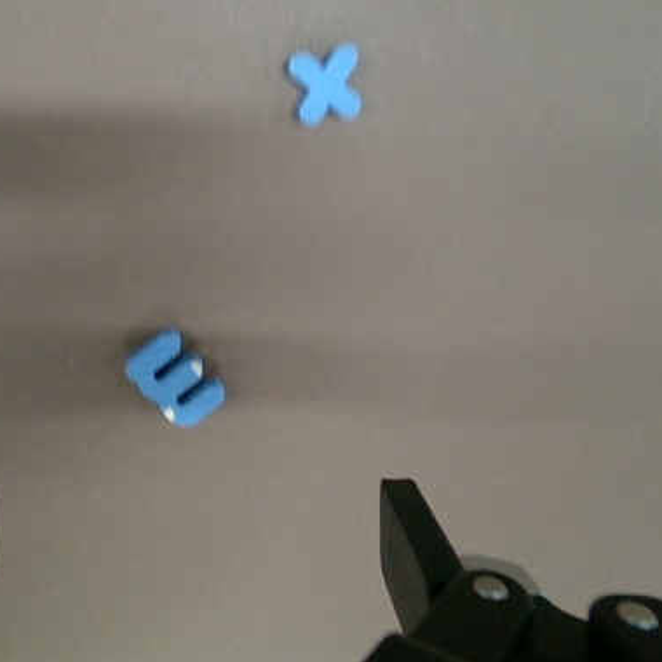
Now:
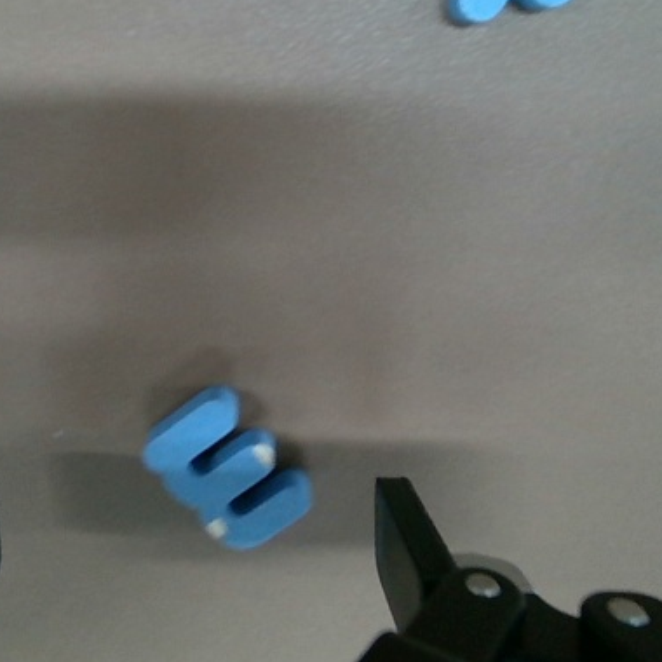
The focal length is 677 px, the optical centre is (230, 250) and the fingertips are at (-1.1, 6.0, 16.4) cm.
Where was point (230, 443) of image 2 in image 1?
[177, 362]
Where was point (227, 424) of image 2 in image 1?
[175, 350]
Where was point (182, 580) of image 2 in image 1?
[149, 449]
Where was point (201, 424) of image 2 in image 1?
[159, 350]
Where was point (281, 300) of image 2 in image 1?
[205, 276]
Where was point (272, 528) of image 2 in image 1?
[202, 412]
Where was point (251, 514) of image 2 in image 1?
[190, 404]
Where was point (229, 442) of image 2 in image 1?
[176, 362]
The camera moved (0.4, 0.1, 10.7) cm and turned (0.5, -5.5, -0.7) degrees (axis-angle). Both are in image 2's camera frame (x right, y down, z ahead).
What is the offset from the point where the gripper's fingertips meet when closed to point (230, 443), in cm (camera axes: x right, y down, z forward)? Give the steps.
In image 1: (177, 362)
Lens distortion: small
Without the rotation = (177, 362) rotated by (-0.5, 5.5, 0.7) degrees = (241, 367)
Parallax in y = 367 − 443 = -76 px
Pixels from centre = 367 − 250 = 117 px
Depth = (focal length × move down − pixels from centre × move ahead) ÷ parallax = (677 × 0.1 − 117 × 10.7) ÷ (-76) = (67.7 − 1251.9) ÷ (-76) = -1184.2 ÷ (-76) = 15.6 cm
Right of the camera = (x − centre x) × depth ÷ focal length = (230 − 230) × 15.6 ÷ 677 = 0.0 cm
Down from the camera = (y − centre y) × depth ÷ focal length = (443 − 250) × 15.6 ÷ 677 = 4.4 cm
Offset = (right, down, depth) − fingertips = (0.0, 4.4, 15.6) − (-1.1, 6.0, 16.4) = (1.1, -1.6, -0.8) cm
Between the fingers? maybe
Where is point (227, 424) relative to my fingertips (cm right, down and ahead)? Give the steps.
In image 1: (175, 350)
Lens distortion: small
Without the rotation = (175, 350) rotated by (-0.5, 5.5, 0.7) degrees = (239, 355)
Parallax in y = 355 − 424 = -69 px
Pixels from centre = 355 − 250 = 105 px
Depth = (focal length × move down − pixels from centre × move ahead) ÷ parallax = (677 × 0.1 − 105 × 10.7) ÷ (-69) = (67.7 − 1123.5) ÷ (-69) = -1055.8 ÷ (-69) = 15.3 cm
Right of the camera = (x − centre x) × depth ÷ focal length = (227 − 230) × 15.3 ÷ 677 = -0.1 cm
Down from the camera = (y − centre y) × depth ÷ focal length = (424 − 250) × 15.3 ÷ 677 = 3.9 cm
Offset = (right, down, depth) − fingertips = (-0.1, 3.9, 15.3) − (-1.1, 6.0, 16.4) = (1.0, -2.1, -1.1) cm
Between the fingers? no
